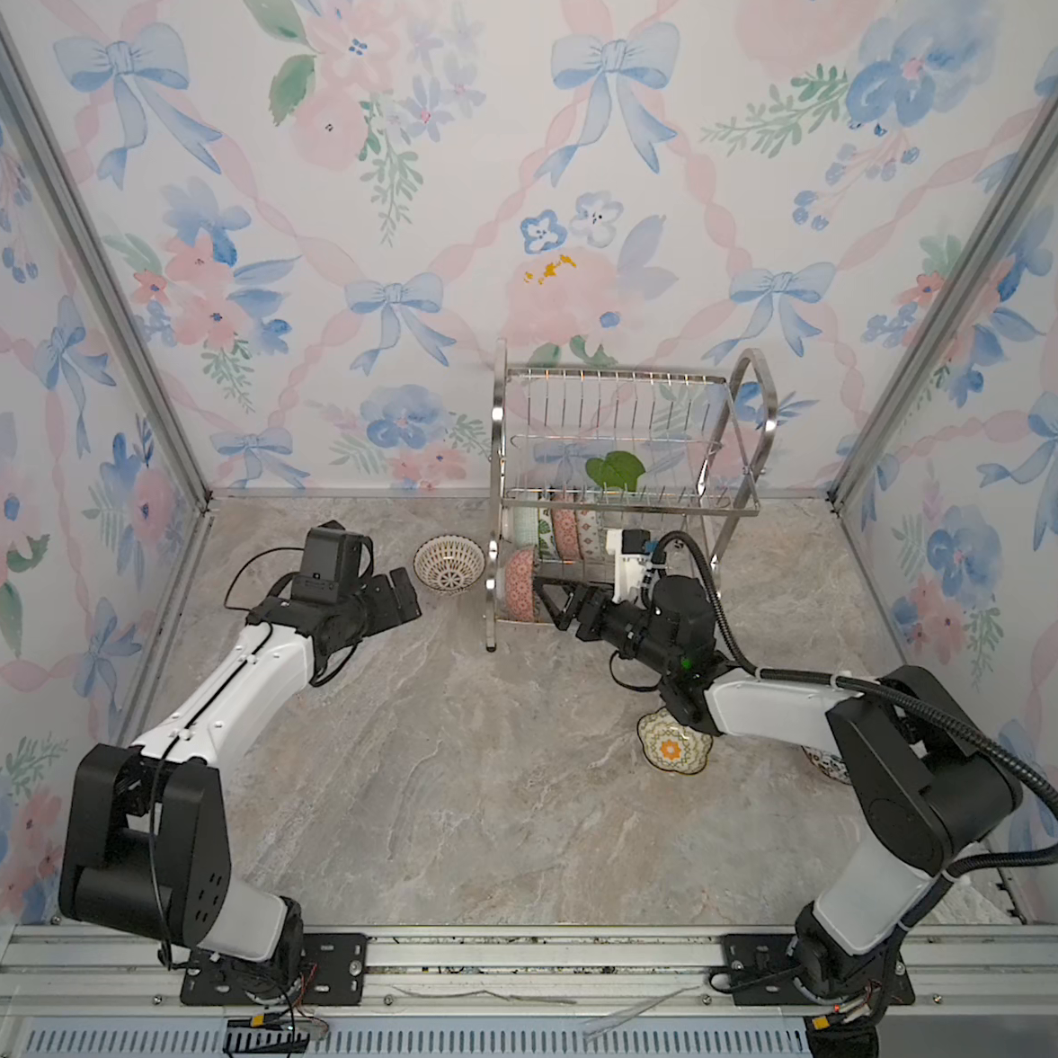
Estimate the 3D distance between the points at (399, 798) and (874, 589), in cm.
87.4
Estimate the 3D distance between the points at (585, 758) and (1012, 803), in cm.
50.0
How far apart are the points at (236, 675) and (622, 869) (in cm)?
54.9
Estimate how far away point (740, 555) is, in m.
1.153
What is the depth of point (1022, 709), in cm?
84.8
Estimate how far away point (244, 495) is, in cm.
124.3
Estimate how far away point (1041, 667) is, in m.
0.829
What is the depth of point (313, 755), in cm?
91.8
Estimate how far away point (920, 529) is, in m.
1.060
